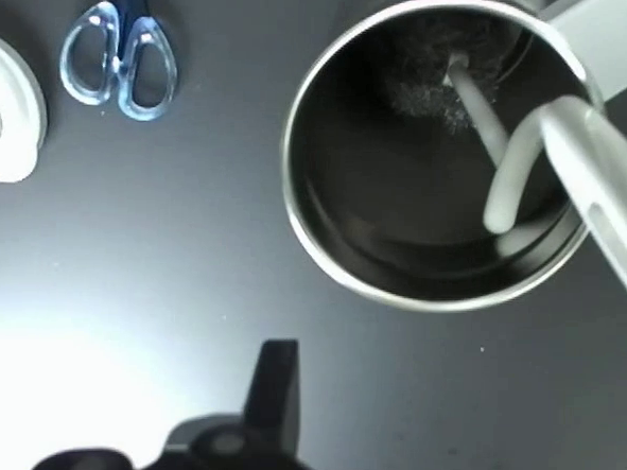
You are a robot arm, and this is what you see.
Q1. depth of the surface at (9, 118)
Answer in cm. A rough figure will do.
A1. Roughly 46 centimeters.

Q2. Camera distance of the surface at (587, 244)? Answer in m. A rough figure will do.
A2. Around 0.46 meters.

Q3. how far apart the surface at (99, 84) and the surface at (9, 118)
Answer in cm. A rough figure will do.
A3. That's roughly 5 centimeters.

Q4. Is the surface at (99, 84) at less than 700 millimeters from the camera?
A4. Yes.

